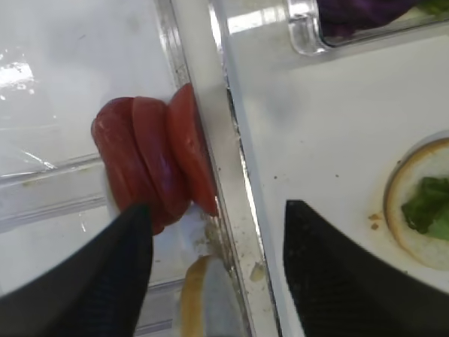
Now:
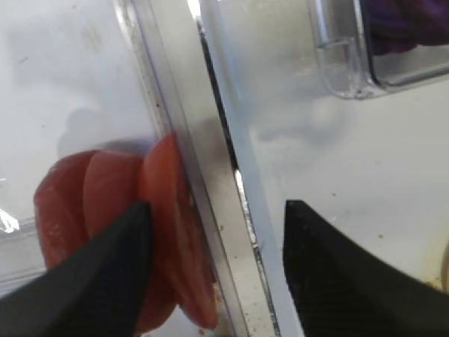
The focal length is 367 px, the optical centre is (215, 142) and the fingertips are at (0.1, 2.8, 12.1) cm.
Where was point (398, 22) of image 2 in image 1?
[339, 11]
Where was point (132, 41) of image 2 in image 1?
[161, 25]
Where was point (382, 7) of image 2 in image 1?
[328, 1]
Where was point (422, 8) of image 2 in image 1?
[353, 2]
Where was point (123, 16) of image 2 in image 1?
[156, 8]
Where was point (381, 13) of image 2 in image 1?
[328, 5]
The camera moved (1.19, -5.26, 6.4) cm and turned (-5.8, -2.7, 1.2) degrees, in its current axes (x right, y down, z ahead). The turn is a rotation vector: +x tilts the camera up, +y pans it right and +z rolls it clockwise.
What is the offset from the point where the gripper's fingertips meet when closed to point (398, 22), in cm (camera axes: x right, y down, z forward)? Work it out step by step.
Same point in image 1: (339, 11)
Lens distortion: small
Without the rotation = (339, 11) rotated by (5.8, 2.7, -1.2) degrees = (361, -38)
Disparity in y = -38 - 22 = -60 px
Pixels from centre = -38 - 142 = -180 px
Depth = (focal length * move down - pixels from centre * move ahead) / disparity = (367 * (-5.26) - (-180) * 6.4) / (-60) = (-1930.42 - (-1152)) / (-60) = -778.42 / (-60) = 13.0 cm
Right of the camera = (x - centre x) * depth / focal length = (398 - 215) * 13.0 / 367 = 6.5 cm
Down from the camera = (y - centre y) * depth / focal length = (22 - 142) * 13.0 / 367 = -4.3 cm
Offset = (right, down, depth) - fingertips = (6.5, -4.3, 13.0) - (0.1, 2.8, 12.1) = (6.4, -7.1, 0.9) cm
Between the fingers? no
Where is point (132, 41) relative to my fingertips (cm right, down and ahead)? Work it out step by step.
Same point in image 1: (161, 25)
Lens distortion: small
Without the rotation = (161, 25) rotated by (5.8, 2.7, -1.2) degrees = (174, -16)
Disparity in y = -16 - 41 = -57 px
Pixels from centre = -16 - 142 = -158 px
Depth = (focal length * move down - pixels from centre * move ahead) / disparity = (367 * (-5.26) - (-158) * 6.4) / (-57) = (-1930.42 - (-1011.2)) / (-57) = -919.22 / (-57) = 16.1 cm
Right of the camera = (x - centre x) * depth / focal length = (132 - 215) * 16.1 / 367 = -3.6 cm
Down from the camera = (y - centre y) * depth / focal length = (41 - 142) * 16.1 / 367 = -4.4 cm
Offset = (right, down, depth) - fingertips = (-3.6, -4.4, 16.1) - (0.1, 2.8, 12.1) = (-3.7, -7.2, 4.0) cm
Between the fingers? no
